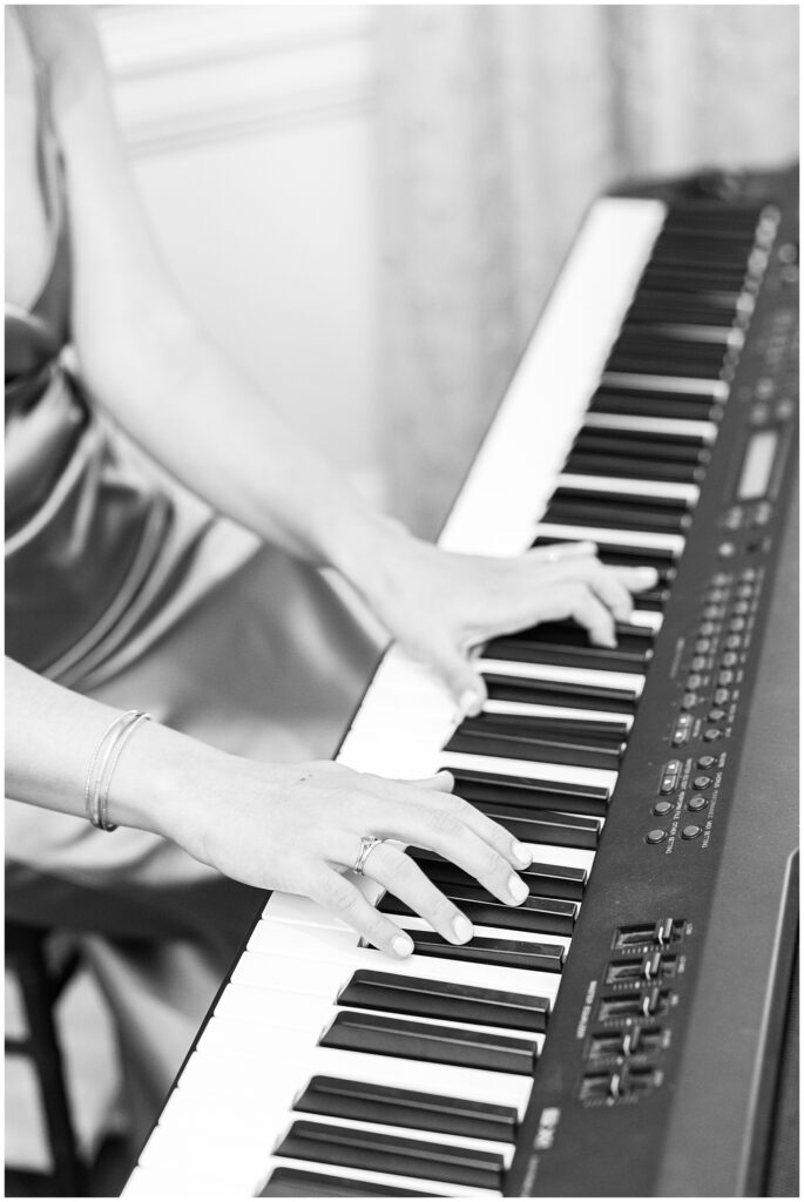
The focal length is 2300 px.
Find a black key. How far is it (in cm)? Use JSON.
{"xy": [409, 1107], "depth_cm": 92.6}
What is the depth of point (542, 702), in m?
1.143
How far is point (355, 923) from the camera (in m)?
0.991
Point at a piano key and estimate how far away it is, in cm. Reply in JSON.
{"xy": [332, 1064], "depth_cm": 95.0}
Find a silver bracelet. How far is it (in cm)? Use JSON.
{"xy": [107, 767], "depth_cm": 106.8}
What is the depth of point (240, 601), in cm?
132.2
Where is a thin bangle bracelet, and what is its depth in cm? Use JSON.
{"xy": [113, 765], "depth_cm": 106.7}
